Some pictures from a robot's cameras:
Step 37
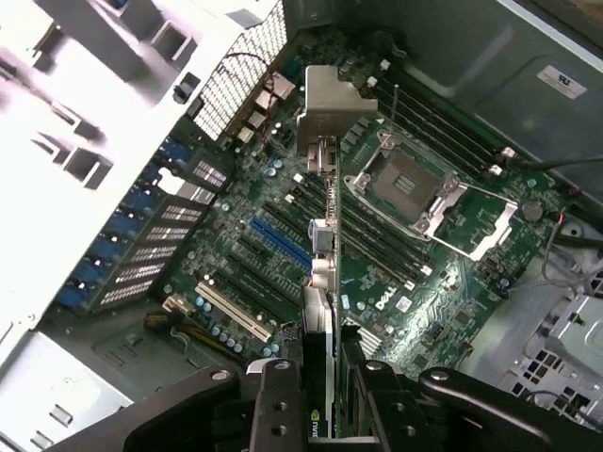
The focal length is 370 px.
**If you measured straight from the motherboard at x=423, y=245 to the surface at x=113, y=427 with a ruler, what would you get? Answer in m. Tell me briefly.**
Around 0.327 m, point to point.

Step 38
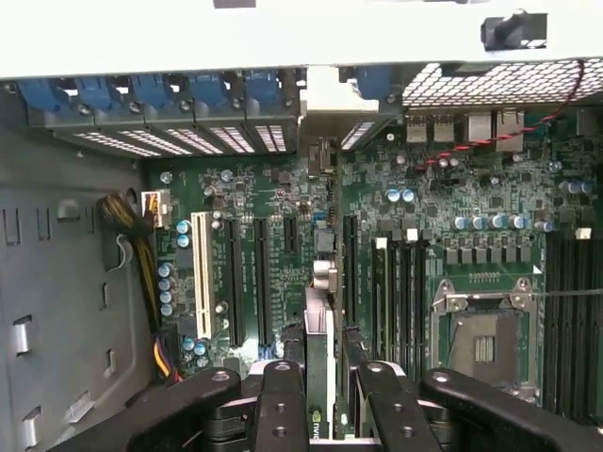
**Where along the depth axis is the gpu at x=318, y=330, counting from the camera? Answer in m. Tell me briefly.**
Maybe 0.137 m.

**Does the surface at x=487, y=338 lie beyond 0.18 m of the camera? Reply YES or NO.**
YES

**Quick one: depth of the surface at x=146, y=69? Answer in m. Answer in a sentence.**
That's 0.106 m.

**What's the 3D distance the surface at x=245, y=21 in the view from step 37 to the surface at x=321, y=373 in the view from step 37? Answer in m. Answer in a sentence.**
It comes to 0.207 m.

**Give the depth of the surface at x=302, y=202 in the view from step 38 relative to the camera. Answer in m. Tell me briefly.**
Maybe 0.257 m.

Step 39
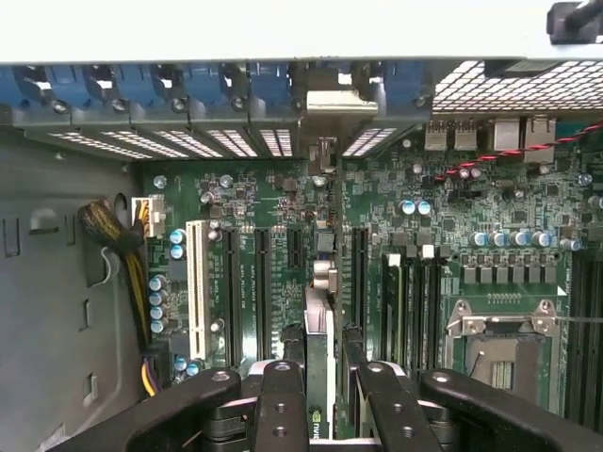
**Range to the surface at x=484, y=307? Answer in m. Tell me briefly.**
Close to 0.241 m.

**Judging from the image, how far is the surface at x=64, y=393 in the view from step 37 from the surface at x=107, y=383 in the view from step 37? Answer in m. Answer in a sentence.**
It's about 0.028 m.

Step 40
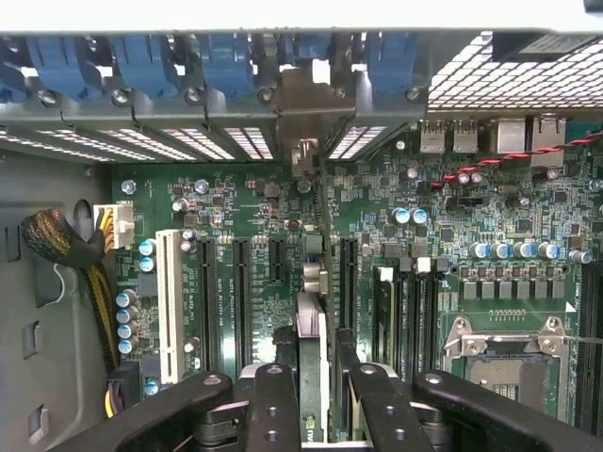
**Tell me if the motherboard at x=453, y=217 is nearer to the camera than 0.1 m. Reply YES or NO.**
NO

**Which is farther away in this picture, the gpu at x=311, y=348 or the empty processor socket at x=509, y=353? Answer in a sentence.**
The empty processor socket, it's more distant.

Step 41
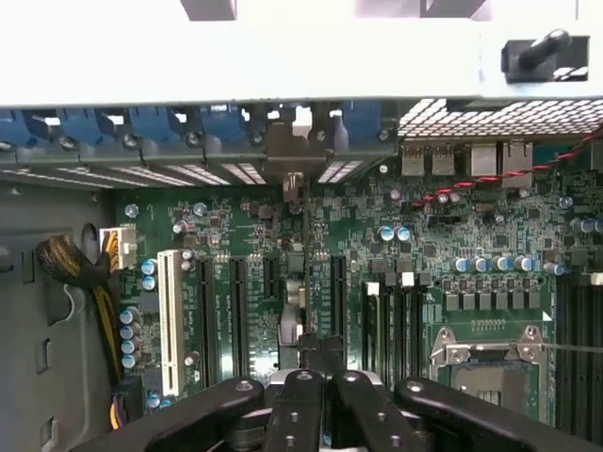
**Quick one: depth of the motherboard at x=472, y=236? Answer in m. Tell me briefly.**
Looks like 0.232 m.

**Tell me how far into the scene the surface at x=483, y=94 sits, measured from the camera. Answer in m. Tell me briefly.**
About 0.081 m.

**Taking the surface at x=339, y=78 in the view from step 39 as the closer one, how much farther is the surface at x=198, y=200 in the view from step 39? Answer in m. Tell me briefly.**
Estimated 0.114 m.

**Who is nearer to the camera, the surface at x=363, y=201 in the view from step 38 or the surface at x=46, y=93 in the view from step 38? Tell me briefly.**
The surface at x=46, y=93 in the view from step 38.

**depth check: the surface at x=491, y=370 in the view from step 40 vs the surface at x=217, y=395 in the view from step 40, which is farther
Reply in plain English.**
Looks like the surface at x=491, y=370 in the view from step 40.

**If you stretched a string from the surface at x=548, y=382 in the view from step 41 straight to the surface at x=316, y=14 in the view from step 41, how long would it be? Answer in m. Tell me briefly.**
Approximately 0.282 m.

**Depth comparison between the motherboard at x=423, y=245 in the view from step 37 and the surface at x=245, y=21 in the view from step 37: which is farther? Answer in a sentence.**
The motherboard at x=423, y=245 in the view from step 37 is deeper.

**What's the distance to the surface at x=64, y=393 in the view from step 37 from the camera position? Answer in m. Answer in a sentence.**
It's about 0.227 m away.

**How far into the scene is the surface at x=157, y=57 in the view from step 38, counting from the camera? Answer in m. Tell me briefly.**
0.105 m, roughly.

